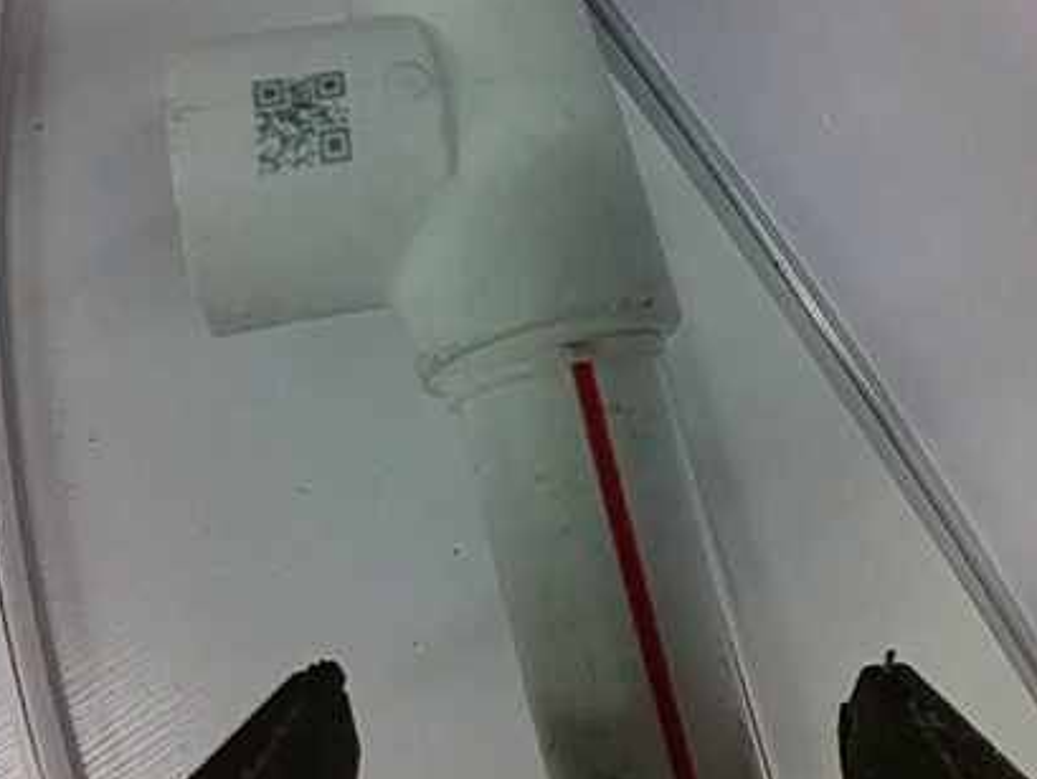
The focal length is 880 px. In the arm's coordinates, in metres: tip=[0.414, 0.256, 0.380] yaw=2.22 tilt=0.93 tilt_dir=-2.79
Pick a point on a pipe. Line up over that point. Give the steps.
Pipe: at (586, 480)
Where the gripper would land: (616, 714)
Offset right in the image ~ -0.007 m
Offset up in the image ~ 0.027 m
Image right, in the arm's axes = (cos(yaw), sin(yaw)) = (cos(2.22), sin(2.22)) = (-0.605, 0.797)
Image up, in the arm's axes = (-sin(yaw), cos(yaw)) = (-0.797, -0.605)
Move = offset right * image right + offset up * image up = -0.007 * (-0.605, 0.797) + 0.027 * (-0.797, -0.605) = (-0.017, -0.022) m
Target = tip + move = (0.414, 0.256) + (-0.017, -0.022) = (0.397, 0.234) m
Length of the move = sqrt((-0.017)**2 + (-0.022)**2) = 0.028 m
Already lined up (within 0.02 m)? 0.028 >= 0.02, so no
